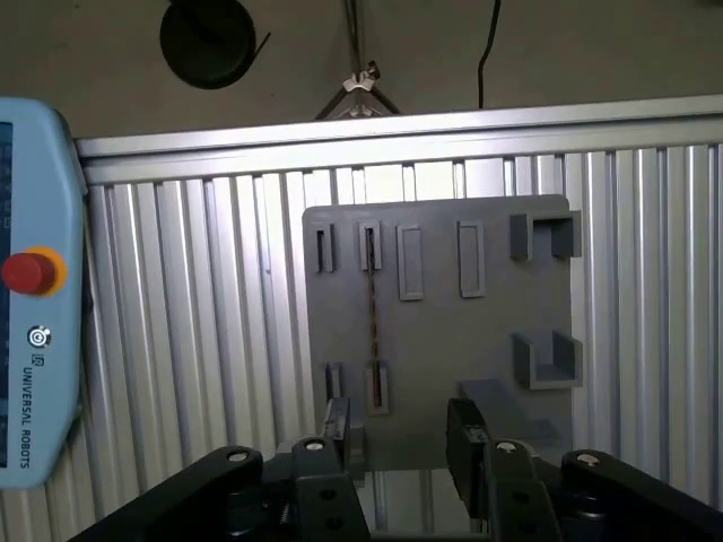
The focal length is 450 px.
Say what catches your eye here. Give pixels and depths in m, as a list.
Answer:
- ribbed aluminium table [193, 317]: 0.360 m
- grey fixture plate [452, 340]: 0.351 m
- blue-grey teach pendant [34, 340]: 0.328 m

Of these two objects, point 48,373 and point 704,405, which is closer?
point 48,373

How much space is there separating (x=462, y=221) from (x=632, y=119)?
6.22 inches

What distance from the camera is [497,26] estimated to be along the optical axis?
108.7cm

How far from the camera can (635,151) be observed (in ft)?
1.142

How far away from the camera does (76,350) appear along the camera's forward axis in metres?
0.335

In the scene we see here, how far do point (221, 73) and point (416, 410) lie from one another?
1032mm

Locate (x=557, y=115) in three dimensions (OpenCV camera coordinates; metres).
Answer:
(0.152, -0.124, 0.345)

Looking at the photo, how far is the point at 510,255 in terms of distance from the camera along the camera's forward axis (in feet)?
1.132

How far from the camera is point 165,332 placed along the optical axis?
14.14 inches

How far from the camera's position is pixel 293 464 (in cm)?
10.9

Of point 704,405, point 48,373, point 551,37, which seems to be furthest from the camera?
point 551,37

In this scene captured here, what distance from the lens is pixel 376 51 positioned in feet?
3.609

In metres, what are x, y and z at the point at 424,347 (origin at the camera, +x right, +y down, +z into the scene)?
(0.049, 0.056, 0.352)

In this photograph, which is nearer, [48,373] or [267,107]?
[48,373]

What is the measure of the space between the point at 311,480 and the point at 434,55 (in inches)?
46.28

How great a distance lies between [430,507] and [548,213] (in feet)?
0.839

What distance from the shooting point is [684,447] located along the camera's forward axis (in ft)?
1.191
